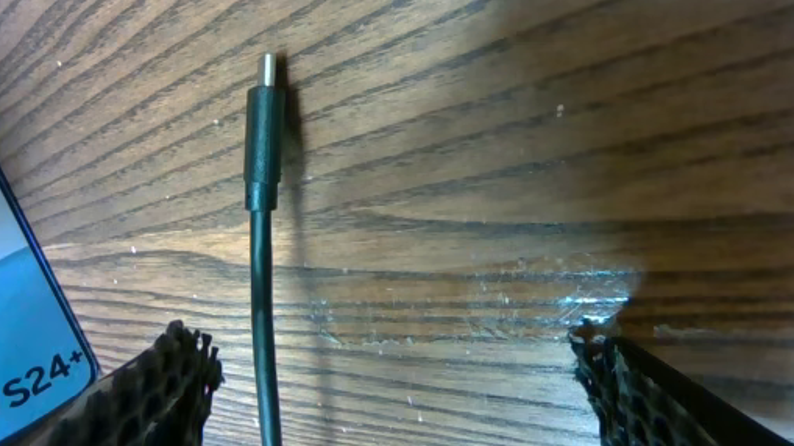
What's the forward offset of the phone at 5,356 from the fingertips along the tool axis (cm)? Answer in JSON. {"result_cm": 5.5}
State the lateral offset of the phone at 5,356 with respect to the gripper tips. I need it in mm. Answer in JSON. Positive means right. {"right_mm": -137}
